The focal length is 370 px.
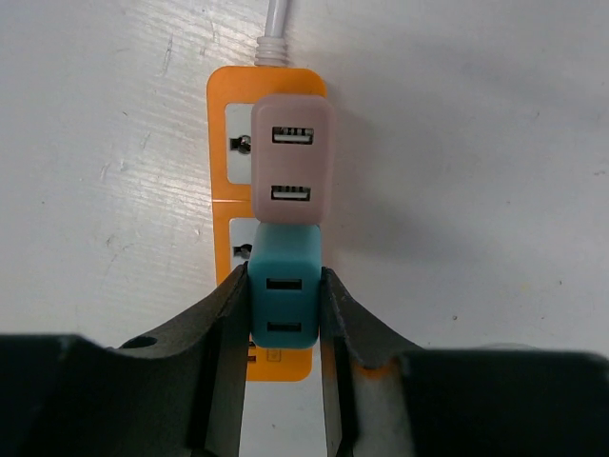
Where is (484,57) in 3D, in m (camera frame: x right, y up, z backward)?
(0.086, 0.082, -0.174)

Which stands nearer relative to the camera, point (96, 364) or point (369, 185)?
point (96, 364)

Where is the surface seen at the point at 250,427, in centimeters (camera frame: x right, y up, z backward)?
(-3.6, -13.7, -25.7)

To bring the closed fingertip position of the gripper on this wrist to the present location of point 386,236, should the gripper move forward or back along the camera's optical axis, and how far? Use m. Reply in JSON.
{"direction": "forward", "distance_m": 0.057}

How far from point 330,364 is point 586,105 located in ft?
0.61

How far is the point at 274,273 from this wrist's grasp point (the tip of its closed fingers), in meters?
0.02

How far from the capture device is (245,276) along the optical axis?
5.09 inches

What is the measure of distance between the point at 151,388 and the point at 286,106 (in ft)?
0.28

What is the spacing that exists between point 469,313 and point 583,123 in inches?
4.68

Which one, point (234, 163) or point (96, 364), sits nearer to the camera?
point (96, 364)

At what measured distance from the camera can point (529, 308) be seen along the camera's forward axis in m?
0.23

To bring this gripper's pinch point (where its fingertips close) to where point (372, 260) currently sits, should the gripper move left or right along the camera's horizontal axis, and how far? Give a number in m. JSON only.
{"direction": "right", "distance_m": 0.045}

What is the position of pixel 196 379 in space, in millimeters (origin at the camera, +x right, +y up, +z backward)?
(-19, -26, -65)

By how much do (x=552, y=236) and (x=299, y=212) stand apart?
0.17m

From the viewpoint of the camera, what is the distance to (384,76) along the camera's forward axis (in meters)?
0.18

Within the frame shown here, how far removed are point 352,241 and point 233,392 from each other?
0.399ft

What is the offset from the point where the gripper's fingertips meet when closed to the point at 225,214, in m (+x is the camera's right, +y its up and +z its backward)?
(-0.029, 0.025, -0.019)

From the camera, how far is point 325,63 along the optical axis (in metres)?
0.17

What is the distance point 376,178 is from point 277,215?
3.52 inches

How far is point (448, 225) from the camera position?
20.4 centimetres

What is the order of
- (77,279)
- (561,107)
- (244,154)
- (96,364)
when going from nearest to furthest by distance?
(96,364) < (244,154) < (561,107) < (77,279)

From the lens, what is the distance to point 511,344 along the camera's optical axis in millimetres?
234

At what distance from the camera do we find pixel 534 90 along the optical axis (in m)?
0.18

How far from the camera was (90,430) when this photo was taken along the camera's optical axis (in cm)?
3.9

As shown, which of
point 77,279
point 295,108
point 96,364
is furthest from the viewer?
point 77,279

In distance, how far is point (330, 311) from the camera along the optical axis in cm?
10.3

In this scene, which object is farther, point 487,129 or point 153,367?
point 487,129
